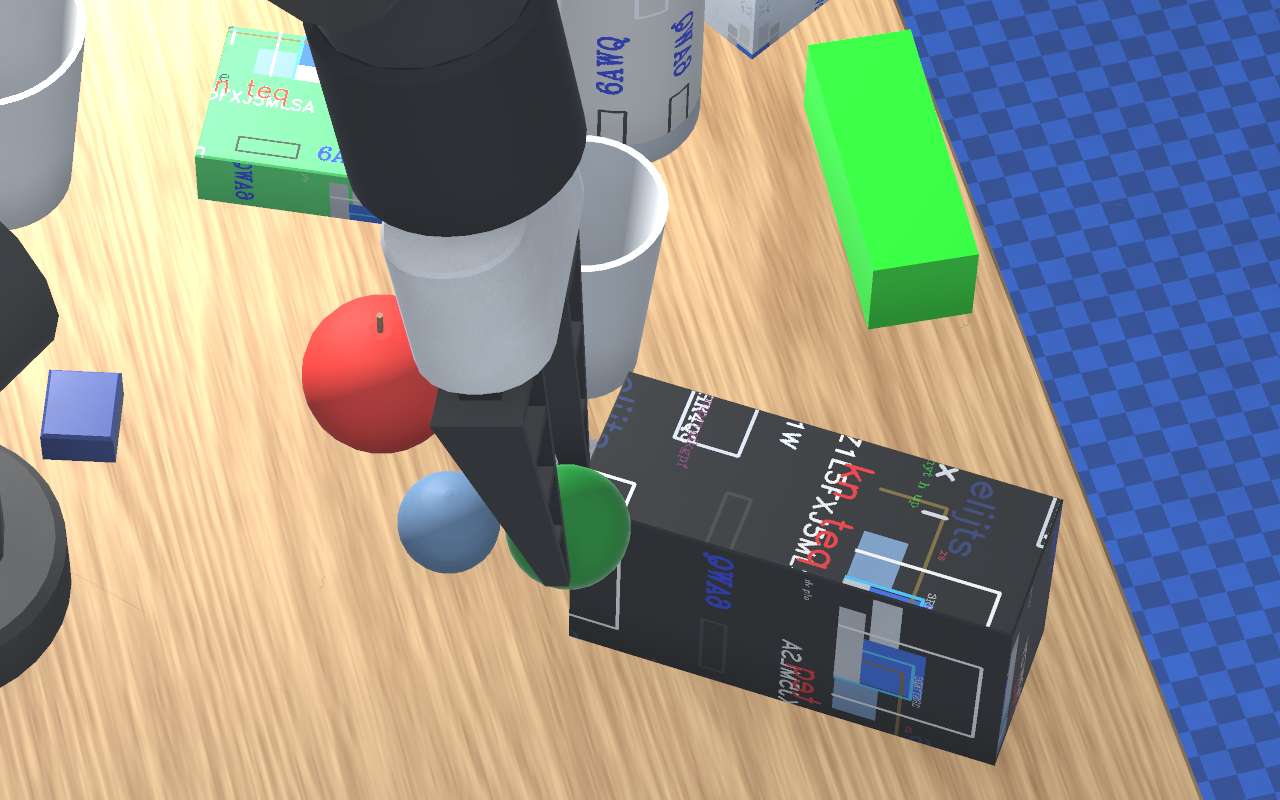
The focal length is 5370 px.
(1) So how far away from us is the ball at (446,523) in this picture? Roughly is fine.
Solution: 206 cm.
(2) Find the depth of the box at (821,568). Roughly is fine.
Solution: 198 cm.
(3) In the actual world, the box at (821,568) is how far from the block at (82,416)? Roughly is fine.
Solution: 32 cm.
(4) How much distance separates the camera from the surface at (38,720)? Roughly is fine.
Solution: 205 cm.
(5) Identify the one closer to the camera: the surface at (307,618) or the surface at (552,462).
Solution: The surface at (552,462).
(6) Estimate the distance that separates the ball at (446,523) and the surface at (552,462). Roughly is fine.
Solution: 42 cm.
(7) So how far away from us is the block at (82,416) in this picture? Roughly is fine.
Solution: 211 cm.
